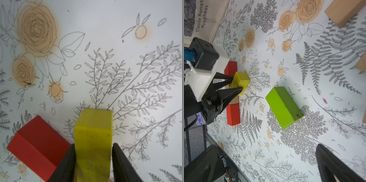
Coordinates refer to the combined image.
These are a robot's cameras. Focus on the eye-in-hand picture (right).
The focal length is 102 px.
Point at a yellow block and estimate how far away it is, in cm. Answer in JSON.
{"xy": [241, 80], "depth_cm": 25.5}
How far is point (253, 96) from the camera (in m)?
0.263
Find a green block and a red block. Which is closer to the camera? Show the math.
Green block: pixel (284, 108), depth ≈ 15.9 cm
Red block: pixel (231, 67), depth ≈ 29.6 cm
Comparison: 15.9 < 29.6
Closer: green block
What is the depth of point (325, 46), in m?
0.139
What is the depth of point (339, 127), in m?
0.134
